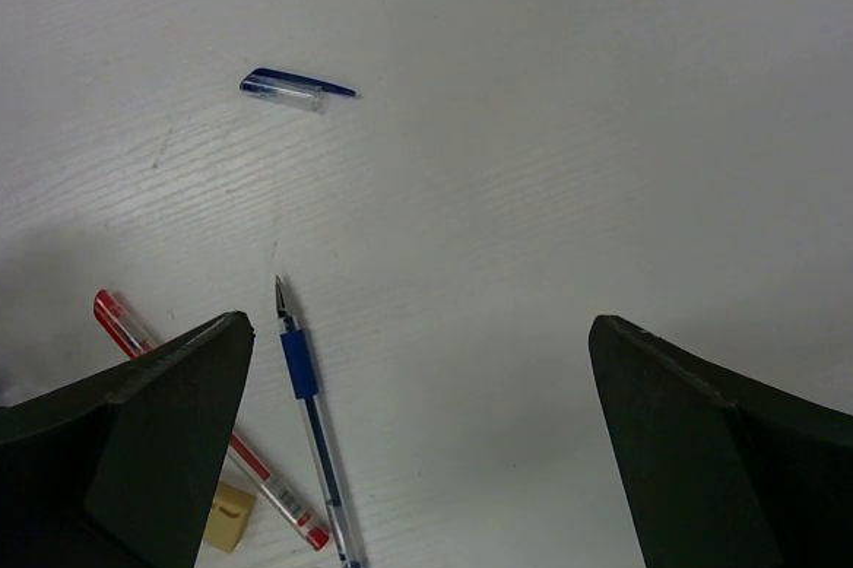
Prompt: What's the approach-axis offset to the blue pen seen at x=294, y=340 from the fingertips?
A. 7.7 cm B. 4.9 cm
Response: B

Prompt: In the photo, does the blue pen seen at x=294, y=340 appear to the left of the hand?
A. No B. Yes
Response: B

